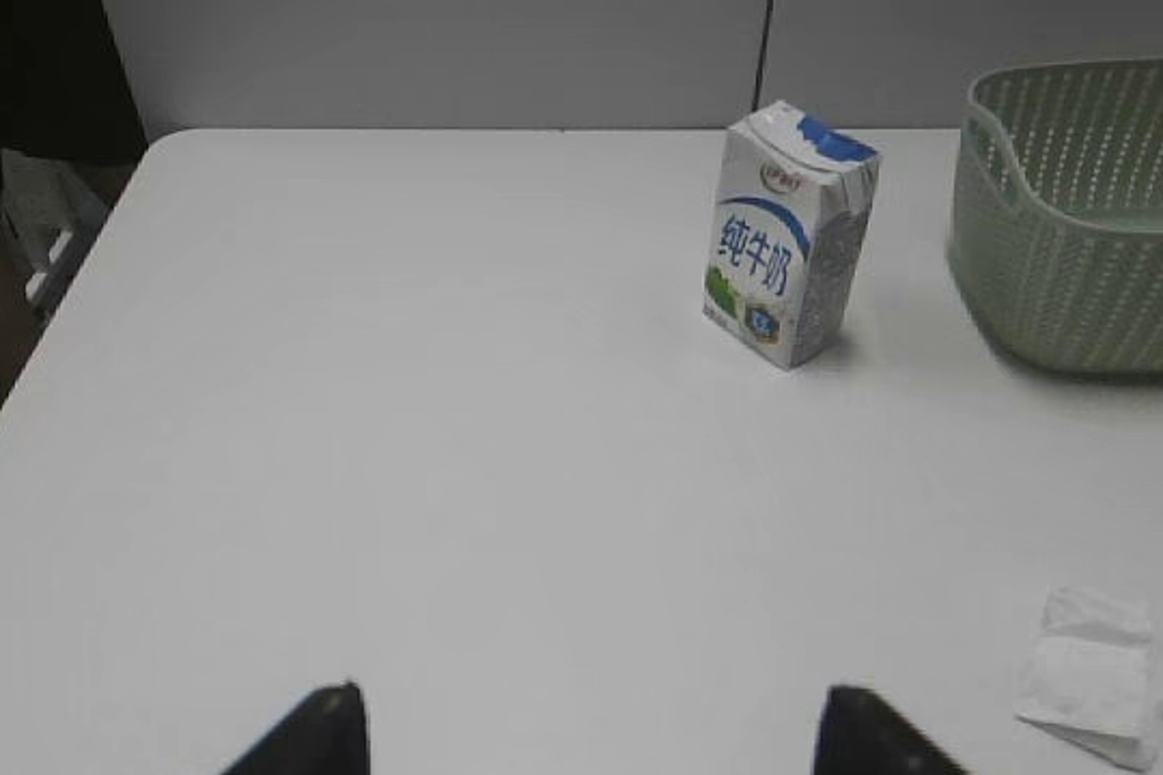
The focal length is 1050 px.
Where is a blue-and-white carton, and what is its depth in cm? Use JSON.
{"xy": [795, 184], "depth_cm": 46.2}
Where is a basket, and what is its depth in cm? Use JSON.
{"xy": [1060, 278], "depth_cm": 46.7}
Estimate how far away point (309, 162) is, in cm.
65.8
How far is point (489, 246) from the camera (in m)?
0.60
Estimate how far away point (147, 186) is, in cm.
64.1
